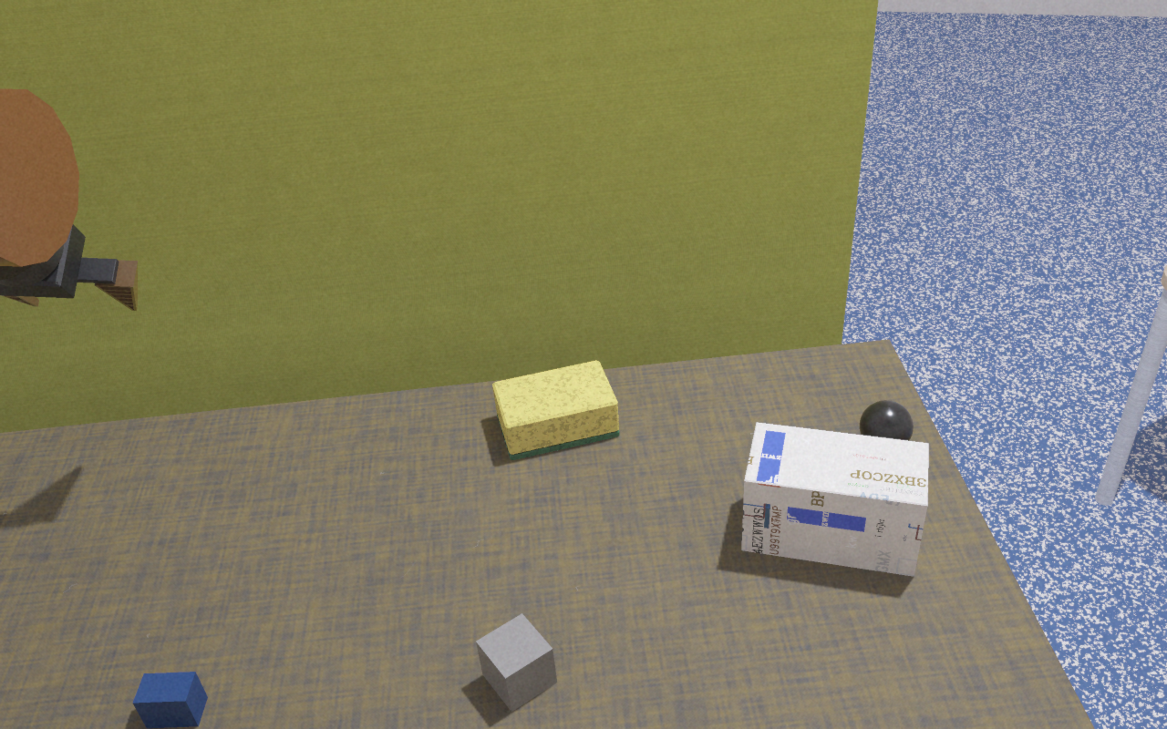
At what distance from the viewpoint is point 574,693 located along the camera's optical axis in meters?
0.716

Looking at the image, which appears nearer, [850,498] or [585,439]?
[850,498]

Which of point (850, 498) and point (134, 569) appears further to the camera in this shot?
point (134, 569)

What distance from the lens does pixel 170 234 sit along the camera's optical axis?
3.426 feet

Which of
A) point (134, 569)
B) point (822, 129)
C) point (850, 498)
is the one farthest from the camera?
point (822, 129)

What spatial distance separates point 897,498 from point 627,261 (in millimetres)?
459

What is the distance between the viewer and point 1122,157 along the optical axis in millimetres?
2716

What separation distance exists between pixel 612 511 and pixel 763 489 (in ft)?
0.458

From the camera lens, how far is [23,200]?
63.0 cm

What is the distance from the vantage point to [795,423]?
913 millimetres

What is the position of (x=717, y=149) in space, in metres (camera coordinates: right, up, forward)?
(0.131, 0.210, 1.039)

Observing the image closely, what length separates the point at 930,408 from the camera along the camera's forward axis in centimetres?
201.2

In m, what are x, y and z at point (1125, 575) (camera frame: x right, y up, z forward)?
(0.856, -0.333, 1.674)

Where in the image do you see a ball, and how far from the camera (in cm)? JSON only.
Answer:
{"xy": [886, 421], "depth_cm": 85.1}

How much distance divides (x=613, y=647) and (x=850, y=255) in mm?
563

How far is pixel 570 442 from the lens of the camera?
90.4 centimetres

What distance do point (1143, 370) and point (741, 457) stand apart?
3.387 feet

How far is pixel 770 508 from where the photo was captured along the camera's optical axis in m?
0.769
